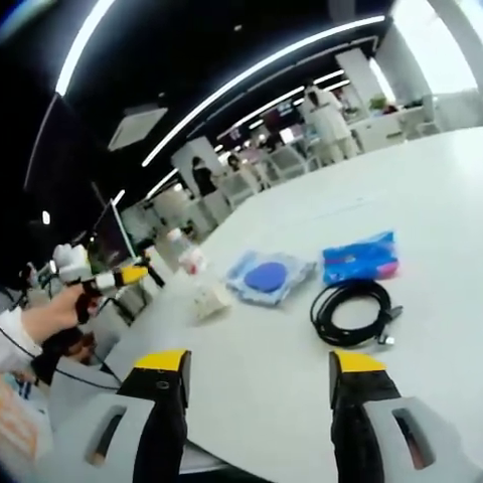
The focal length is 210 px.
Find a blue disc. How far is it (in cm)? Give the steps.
Pixel: (268, 277)
Edges: (250, 286), (285, 268)
Apparent span = √((285 − 250)² + (286 − 268)²) = 39 px
Actual span ≈ 8.0 cm
Depth = focal length × actual span / apparent span = 210 × 8.0 / 39 = 43.1 cm
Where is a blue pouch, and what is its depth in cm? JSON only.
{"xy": [368, 259], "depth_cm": 31.0}
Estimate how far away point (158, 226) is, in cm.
514.2
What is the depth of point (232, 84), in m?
3.181
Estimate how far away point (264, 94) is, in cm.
446.5
